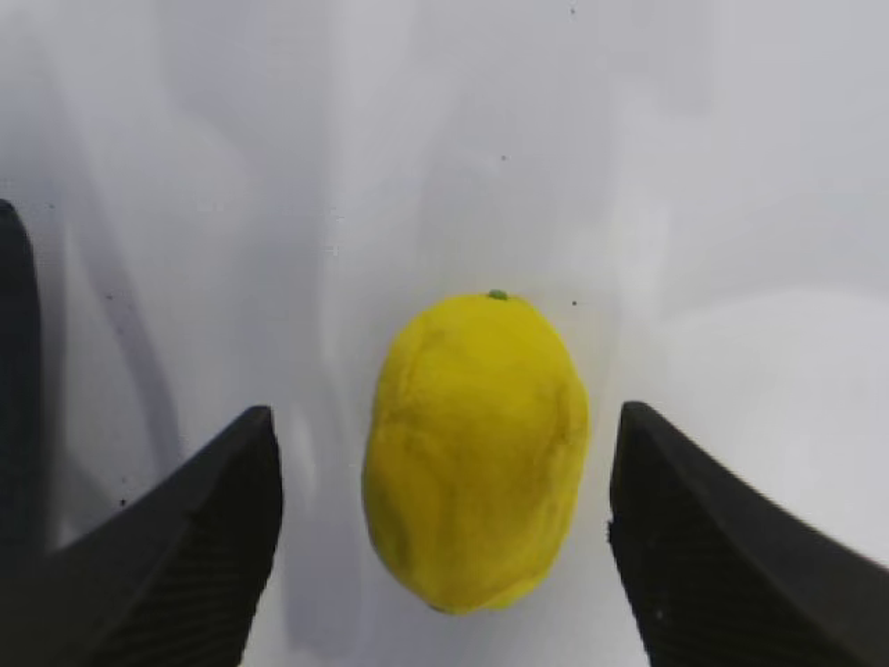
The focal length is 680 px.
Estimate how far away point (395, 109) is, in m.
0.175
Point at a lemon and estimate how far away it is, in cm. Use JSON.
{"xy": [474, 448], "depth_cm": 12.9}
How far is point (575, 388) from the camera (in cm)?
14.2
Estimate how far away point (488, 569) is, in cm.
13.2
